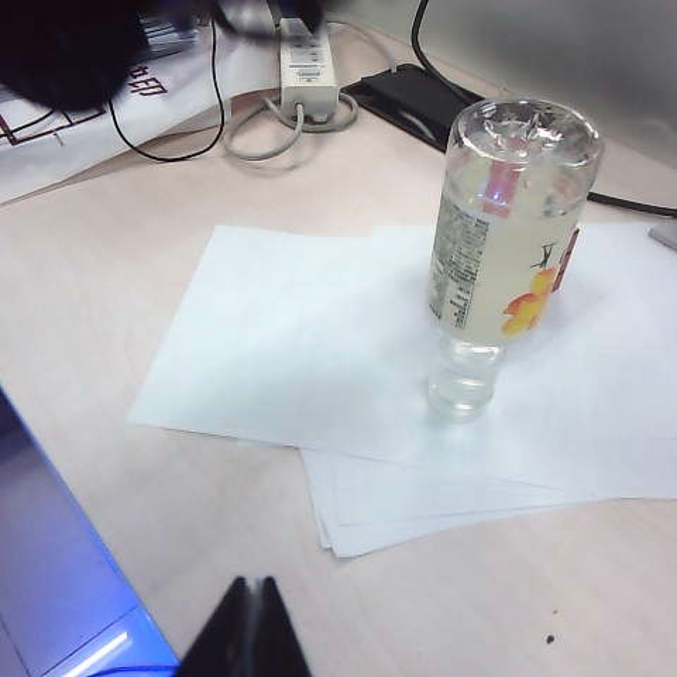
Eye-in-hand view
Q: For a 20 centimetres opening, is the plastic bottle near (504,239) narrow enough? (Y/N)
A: Y.
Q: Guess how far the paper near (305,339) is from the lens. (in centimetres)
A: 47.0 centimetres.
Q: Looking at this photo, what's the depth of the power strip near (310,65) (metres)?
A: 0.673 metres.
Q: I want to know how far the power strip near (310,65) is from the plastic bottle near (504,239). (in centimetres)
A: 45.9 centimetres.
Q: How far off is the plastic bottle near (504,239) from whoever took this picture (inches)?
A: 11.4 inches.
